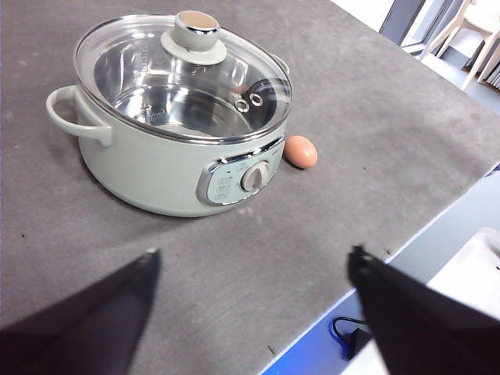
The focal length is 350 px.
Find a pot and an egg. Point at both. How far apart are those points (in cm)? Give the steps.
Pot: at (181, 103), depth: about 49.5 cm
Egg: at (301, 152), depth: about 53.6 cm
Difference across the image: about 18.4 cm
Depth difference = 53.6 - 49.5 = 4.1 cm
Distance = sqrt(difference across the image^2 + depth difference^2) = sqrt(18.4^2 + 4.1^2) = 18.9 cm
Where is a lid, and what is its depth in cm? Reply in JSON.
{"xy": [157, 80], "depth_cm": 47.0}
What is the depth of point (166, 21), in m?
0.44
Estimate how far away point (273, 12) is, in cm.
92.6
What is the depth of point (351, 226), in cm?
50.1
